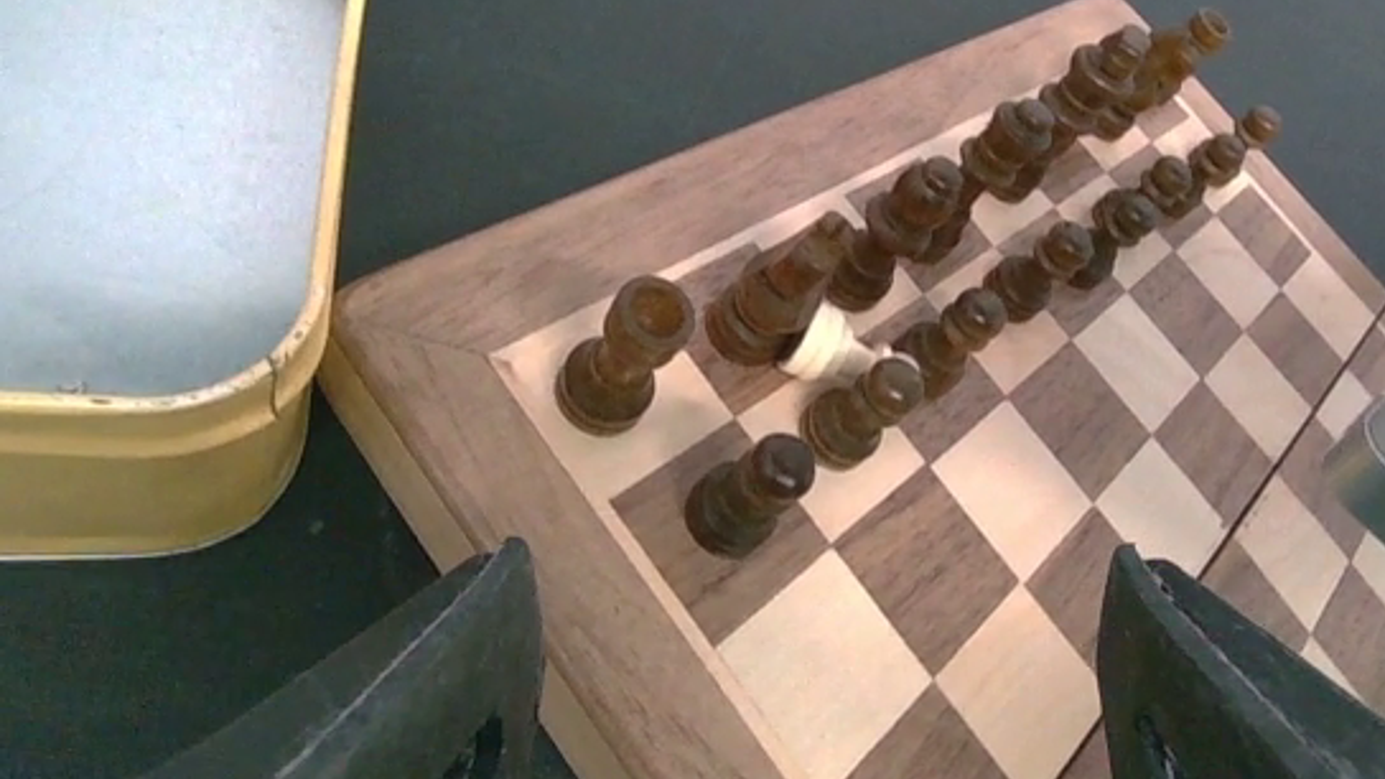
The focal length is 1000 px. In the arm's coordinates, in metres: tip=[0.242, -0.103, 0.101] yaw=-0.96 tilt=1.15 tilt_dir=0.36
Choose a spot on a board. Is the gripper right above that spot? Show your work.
Board: pixel (861, 693)
Going straight down, the gripper lands at: (579, 747)
Offset right in the picture ≈ 0.047 m
Offset up in the picture ≈ 0.012 m
Picture right, in the arm's axes = (cos(yaw), sin(yaw)) = (cos(-0.96), sin(-0.96)) = (0.574, -0.819)
Picture up, in the arm's axes = (-sin(yaw), cos(yaw)) = (0.819, 0.574)
Move = offset right × picture right + offset up × picture up = 0.047 × (0.574, -0.819) + 0.012 × (0.819, 0.574) = (0.037, -0.032) m
Target = tip + move = (0.242, -0.103) + (0.037, -0.032) = (0.279, -0.135) m
Distance to move = √(0.037² + (-0.032)²) = 0.049 m
Lined up (within 0.02 m)? 0.049 ≥ 0.02, so no
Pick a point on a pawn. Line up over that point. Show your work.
Pawn: pixel (731, 507)
Going straight down, the gripper lands at: (579, 747)
Offset right in the picture ≈ 0.015 m
Offset up in the picture ≈ 0.036 m
Picture right, in the arm's axes = (cos(yaw), sin(yaw)) = (cos(-0.96), sin(-0.96)) = (0.574, -0.819)
Picture up, in the arm's axes = (-sin(yaw), cos(yaw)) = (0.819, 0.574)
Move = offset right × picture right + offset up × picture up = 0.015 × (0.574, -0.819) + 0.036 × (0.819, 0.574) = (0.038, 0.008) m
Target = tip + move = (0.242, -0.103) + (0.038, 0.008) = (0.280, -0.095) m
Distance to move = √(0.038² + 0.008²) = 0.039 m
Lined up to begin with (within 0.02 m)? 0.039 ≥ 0.02, so no
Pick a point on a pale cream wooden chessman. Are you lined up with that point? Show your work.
Pale cream wooden chessman: pixel (828, 350)
Going straight down, the gripper lands at: (579, 747)
Offset right in the picture ≈ 0.032 m
Offset up in the picture ≈ 0.070 m
Picture right, in the arm's axes = (cos(yaw), sin(yaw)) = (cos(-0.96), sin(-0.96)) = (0.574, -0.819)
Picture up, in the arm's axes = (-sin(yaw), cos(yaw)) = (0.819, 0.574)
Move = offset right × picture right + offset up × picture up = 0.032 × (0.574, -0.819) + 0.070 × (0.819, 0.574) = (0.076, 0.014) m
Target = tip + move = (0.242, -0.103) + (0.076, 0.014) = (0.318, -0.089) m
Distance to move = √(0.076² + 0.014²) = 0.077 m
Lined up (within 0.02 m)? 0.077 ≥ 0.02, so no
